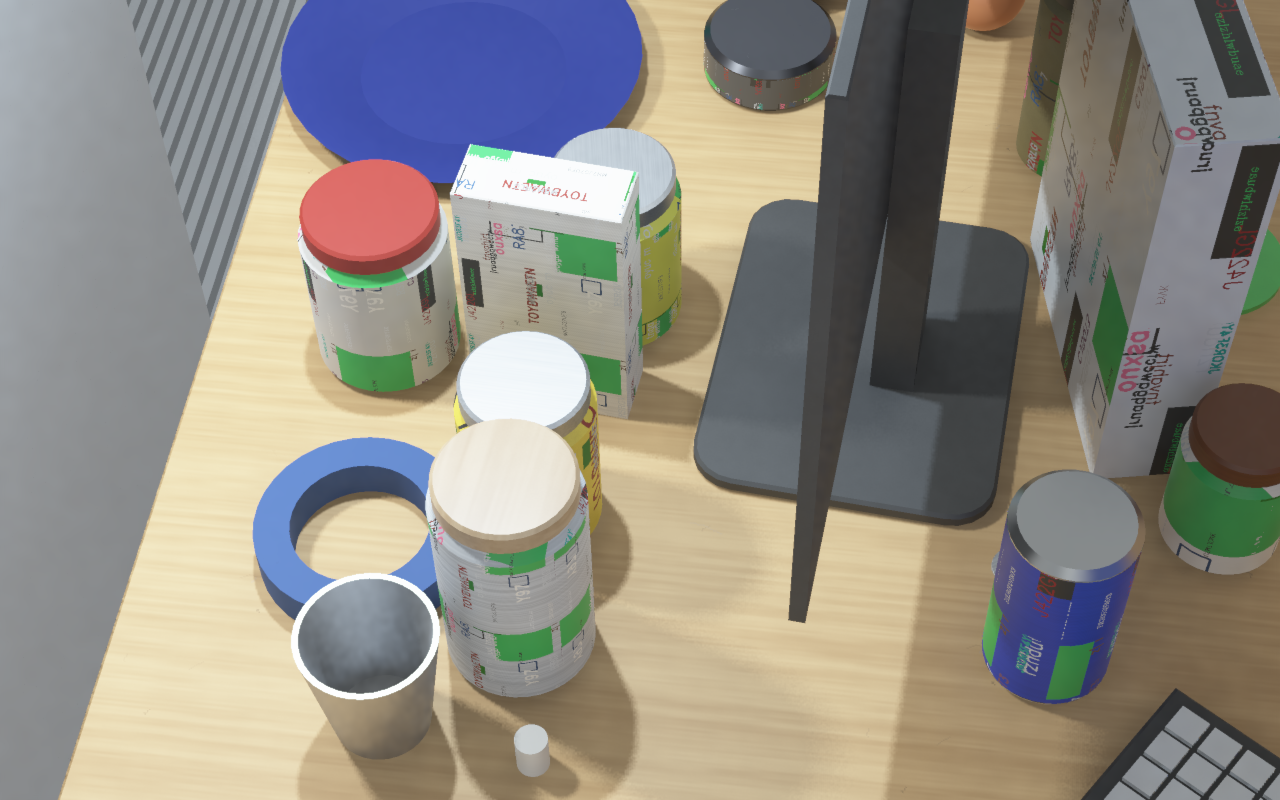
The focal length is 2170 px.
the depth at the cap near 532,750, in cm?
That's 108.1 cm.
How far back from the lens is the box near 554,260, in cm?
I'd say 114.5 cm.
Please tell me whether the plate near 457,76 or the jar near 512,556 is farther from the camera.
I think the plate.
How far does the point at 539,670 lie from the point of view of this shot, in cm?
Roughly 110.3 cm.
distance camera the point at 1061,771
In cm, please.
Somewhere near 109.6 cm.
